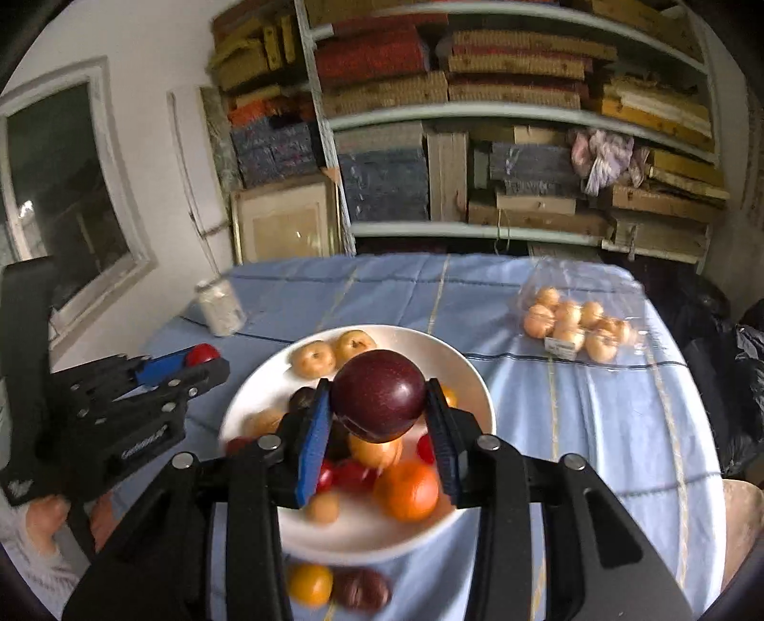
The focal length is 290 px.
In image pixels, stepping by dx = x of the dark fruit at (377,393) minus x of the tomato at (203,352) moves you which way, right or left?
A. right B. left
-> A. right
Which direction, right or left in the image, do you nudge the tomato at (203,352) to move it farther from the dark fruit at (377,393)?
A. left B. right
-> A. left
